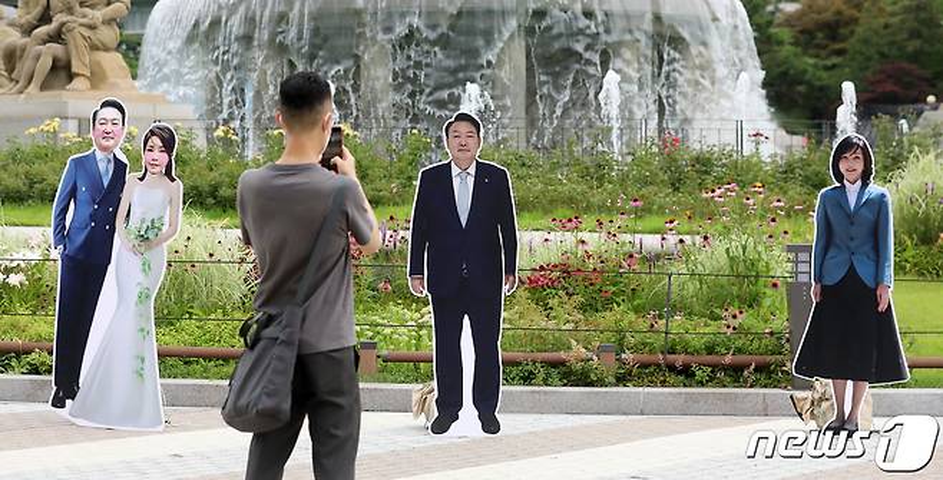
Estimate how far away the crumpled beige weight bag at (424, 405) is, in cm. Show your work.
Opposite edges: (426, 382), (425, 428)
Actual size ~ 25.3 cm
Apparent size = sqrt((426 - 425)**2 + (428 - 382)**2) = 46 px
Focal length ~ 1880 px
Distance = focal length * actual size / apparent size = 1880 * 25.3 / 46 = 1034.0 cm
